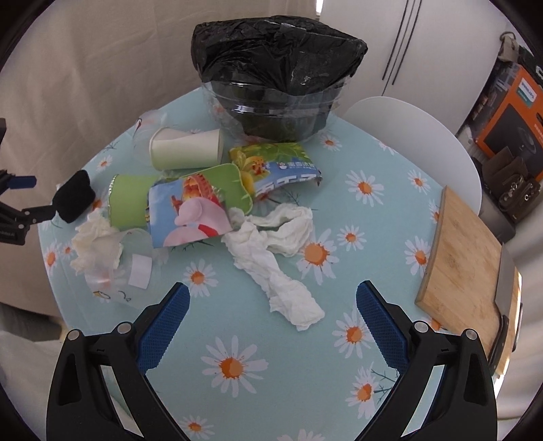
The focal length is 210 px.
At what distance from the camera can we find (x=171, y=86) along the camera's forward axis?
1.714 ft

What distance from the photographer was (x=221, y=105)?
24.4 cm

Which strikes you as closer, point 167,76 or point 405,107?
point 405,107

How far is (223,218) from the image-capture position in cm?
19.5

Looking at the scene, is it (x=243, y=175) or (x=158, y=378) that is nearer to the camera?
(x=158, y=378)

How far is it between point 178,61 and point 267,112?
21.41 inches

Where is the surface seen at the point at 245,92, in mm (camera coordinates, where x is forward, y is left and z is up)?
(209, 30, 156)

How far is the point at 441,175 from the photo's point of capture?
0.331 metres

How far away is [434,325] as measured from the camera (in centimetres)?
18.9

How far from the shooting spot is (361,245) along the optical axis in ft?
0.788

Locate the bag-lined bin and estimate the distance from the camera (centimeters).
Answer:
(275,102), 21.6 centimeters

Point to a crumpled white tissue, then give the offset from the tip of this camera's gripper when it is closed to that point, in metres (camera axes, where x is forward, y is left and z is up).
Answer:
(272, 258), offset (0.060, 0.000, 0.007)

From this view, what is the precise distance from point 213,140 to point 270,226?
0.436 ft

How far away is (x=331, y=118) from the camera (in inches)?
14.47

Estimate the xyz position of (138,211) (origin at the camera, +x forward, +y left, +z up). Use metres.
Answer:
(0.210, 0.155, 0.016)

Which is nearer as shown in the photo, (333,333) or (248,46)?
(248,46)

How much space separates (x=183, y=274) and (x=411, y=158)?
1.599 ft

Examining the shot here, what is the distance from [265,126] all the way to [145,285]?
9.72 inches

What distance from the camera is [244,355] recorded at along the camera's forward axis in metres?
0.177
